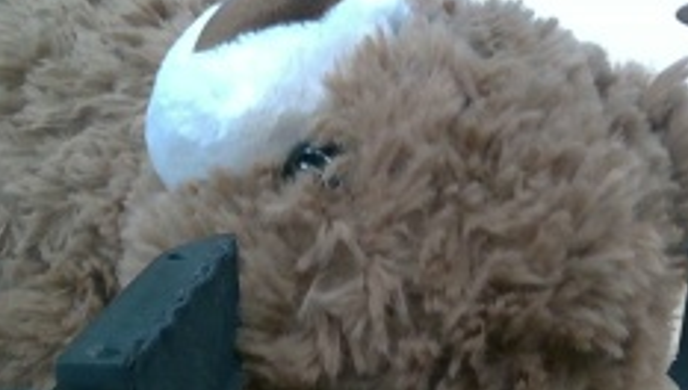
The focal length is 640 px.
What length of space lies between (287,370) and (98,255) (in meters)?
0.102

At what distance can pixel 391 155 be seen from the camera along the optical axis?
113 mm

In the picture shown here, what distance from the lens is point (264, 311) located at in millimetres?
92

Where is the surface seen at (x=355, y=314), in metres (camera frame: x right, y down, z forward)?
(0.002, 0.020, 0.105)

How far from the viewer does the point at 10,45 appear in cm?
19.9

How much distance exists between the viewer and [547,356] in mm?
106

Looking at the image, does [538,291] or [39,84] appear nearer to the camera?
[538,291]

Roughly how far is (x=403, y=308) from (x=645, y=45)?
306 mm

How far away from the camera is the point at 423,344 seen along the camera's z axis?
0.103m

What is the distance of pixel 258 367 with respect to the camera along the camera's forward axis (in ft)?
0.295

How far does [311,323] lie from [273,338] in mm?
13

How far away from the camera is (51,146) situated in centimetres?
18.9

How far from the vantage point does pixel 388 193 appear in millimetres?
111

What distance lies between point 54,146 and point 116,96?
0.88 inches

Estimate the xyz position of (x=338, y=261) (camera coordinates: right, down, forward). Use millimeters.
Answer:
(-1, 11, 109)

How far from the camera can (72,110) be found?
189 mm

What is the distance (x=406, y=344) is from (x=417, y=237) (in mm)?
18

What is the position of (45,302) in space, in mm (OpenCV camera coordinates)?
(-75, 28, 169)
